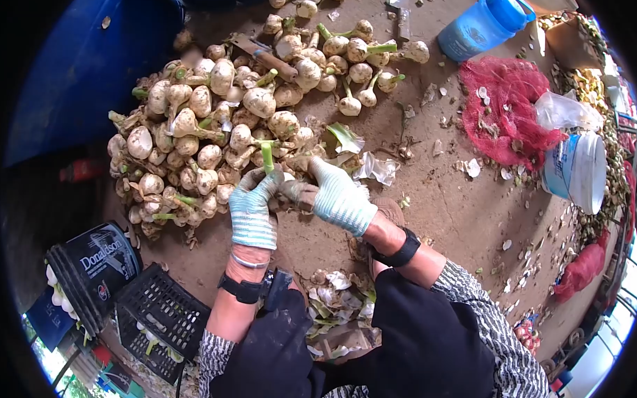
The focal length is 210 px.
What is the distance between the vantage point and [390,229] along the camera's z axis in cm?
25.9

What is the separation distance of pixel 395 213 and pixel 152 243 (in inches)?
28.16

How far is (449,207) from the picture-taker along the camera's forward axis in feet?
1.60

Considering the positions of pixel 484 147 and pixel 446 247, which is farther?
pixel 446 247

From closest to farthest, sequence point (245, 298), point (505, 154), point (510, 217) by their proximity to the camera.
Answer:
point (245, 298)
point (505, 154)
point (510, 217)

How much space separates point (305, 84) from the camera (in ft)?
1.12

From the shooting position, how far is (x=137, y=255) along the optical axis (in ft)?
1.70

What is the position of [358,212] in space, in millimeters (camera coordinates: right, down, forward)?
(48, 17, 257)

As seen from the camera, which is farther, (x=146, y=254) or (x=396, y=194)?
(x=146, y=254)

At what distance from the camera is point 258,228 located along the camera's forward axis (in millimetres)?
258

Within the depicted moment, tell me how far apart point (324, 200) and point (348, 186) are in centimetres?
3.6

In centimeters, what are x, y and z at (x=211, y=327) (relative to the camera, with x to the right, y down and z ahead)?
(-15.7, 18.3, 23.9)

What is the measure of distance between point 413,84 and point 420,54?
80 mm

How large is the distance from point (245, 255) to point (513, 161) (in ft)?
2.33

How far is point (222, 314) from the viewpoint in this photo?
0.24 m

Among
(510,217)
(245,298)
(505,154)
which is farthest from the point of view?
(510,217)

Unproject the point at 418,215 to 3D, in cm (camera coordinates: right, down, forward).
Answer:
(24.9, 3.9, 49.4)

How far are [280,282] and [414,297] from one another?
0.19 meters

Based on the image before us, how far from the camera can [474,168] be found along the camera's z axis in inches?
17.65

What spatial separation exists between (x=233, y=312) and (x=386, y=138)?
1.473 feet

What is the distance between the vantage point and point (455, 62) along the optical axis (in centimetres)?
38.8

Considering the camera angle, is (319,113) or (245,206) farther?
(319,113)

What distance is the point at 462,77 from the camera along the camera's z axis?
0.39 metres
